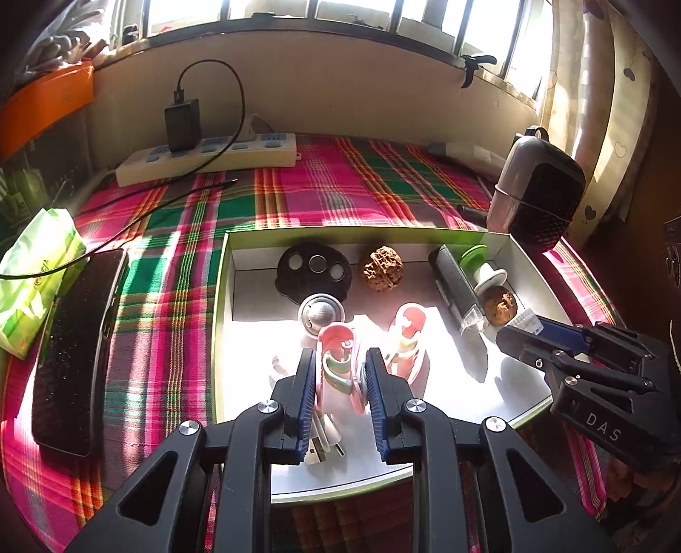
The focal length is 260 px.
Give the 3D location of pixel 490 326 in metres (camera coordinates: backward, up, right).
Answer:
(-0.178, -0.029, 0.116)

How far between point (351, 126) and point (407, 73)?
0.490ft

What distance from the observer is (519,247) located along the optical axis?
199mm

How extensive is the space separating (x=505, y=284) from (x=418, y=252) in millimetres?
100

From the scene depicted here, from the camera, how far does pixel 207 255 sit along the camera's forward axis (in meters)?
0.18

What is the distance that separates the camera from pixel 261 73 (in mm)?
294

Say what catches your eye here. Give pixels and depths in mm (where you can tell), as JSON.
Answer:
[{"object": "black phone", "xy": [72, 357]}, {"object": "pink cable holder", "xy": [339, 366]}, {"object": "shallow white box", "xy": [228, 272]}, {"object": "black disc", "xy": [315, 268], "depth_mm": 156}, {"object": "green tissue pack", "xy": [35, 246]}, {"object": "charger", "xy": [183, 125], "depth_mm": 237}]

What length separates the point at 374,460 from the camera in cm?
11.0

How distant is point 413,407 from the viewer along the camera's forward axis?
0.251 feet

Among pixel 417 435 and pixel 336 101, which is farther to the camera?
pixel 336 101

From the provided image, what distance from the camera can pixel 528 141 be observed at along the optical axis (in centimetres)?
18.0

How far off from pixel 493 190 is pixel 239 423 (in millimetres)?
480

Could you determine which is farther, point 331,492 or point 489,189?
point 489,189

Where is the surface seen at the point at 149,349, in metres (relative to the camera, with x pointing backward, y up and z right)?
(-0.128, -0.038, -0.118)

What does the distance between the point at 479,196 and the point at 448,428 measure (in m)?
0.38

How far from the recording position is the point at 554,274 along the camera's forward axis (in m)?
0.25

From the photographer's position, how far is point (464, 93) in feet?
1.22

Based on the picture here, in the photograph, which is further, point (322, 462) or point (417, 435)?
point (322, 462)
